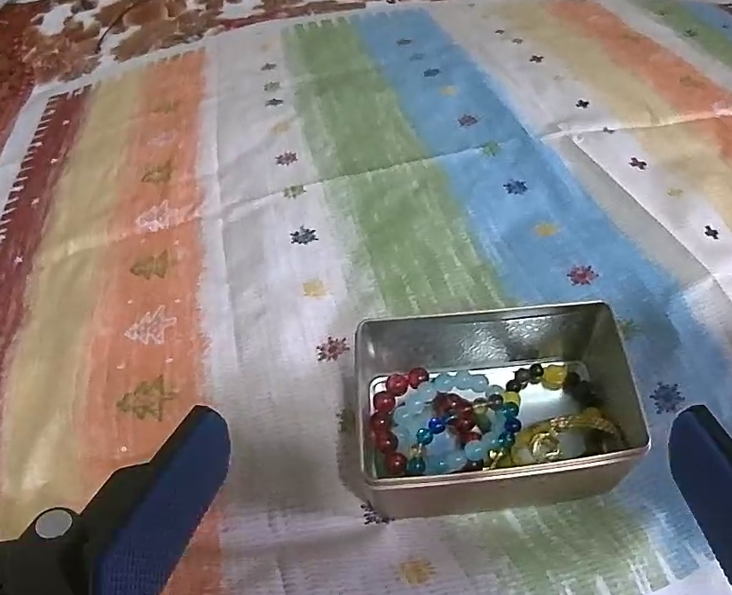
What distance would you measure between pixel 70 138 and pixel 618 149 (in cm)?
66.1

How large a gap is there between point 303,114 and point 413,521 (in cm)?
44.7

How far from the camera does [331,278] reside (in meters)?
0.416

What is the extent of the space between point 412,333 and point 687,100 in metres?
0.509

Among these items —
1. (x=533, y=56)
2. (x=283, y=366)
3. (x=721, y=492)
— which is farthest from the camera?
(x=533, y=56)

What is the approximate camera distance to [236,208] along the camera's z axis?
481mm

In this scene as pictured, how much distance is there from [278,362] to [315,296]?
0.209 ft

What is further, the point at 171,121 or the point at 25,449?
the point at 171,121

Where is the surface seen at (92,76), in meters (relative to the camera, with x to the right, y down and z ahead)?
(-0.447, -0.335, 0.738)

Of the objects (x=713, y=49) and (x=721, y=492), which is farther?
(x=713, y=49)

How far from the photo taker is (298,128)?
56.1 centimetres

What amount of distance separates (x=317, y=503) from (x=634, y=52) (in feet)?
2.312

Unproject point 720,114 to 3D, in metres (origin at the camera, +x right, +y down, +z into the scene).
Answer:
(0.422, -0.220, 0.529)

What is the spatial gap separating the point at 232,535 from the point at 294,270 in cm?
21.2

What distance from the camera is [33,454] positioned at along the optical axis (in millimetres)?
320

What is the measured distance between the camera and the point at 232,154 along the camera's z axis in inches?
21.22

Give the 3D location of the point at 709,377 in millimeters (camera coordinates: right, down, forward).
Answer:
(225, 58, 308)

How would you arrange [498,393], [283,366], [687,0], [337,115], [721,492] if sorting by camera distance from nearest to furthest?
[721,492]
[498,393]
[283,366]
[337,115]
[687,0]

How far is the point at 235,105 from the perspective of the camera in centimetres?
60.9

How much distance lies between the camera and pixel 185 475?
101mm

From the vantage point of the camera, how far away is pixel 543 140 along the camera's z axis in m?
0.506

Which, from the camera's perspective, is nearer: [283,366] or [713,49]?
[283,366]

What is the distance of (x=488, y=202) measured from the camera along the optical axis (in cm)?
45.6
